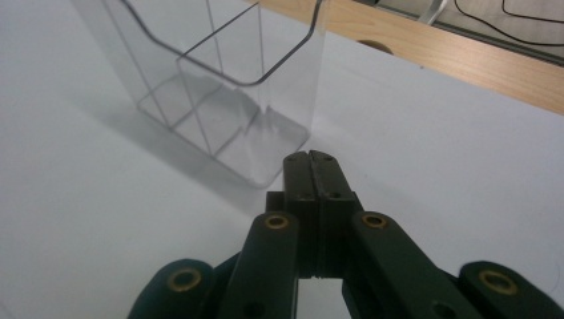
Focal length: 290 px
Query: Seen from the camera, which is farther off, the surface at (x=201, y=156) or the surface at (x=93, y=47)?
Result: The surface at (x=93, y=47)
Query: Is the surface at (x=45, y=178) set back farther from the camera than the surface at (x=129, y=101)? Answer yes or no.
Result: No
Query: Please determine whether the surface at (x=508, y=105) is closer to the camera than the surface at (x=456, y=255). Answer yes or no.
Result: No
Query: How far does the camera sit from the surface at (x=405, y=93)?
Result: 22.8 cm
Query: How far is the surface at (x=405, y=93) away from the surface at (x=129, y=101)?
Result: 21.6 cm
Query: How long would a straight line from the surface at (x=508, y=105) to the surface at (x=456, y=255) be?
Result: 13.8 cm
Query: What's the spatial distance between the surface at (x=93, y=47) and the surface at (x=201, y=156)?
Result: 16.7 cm
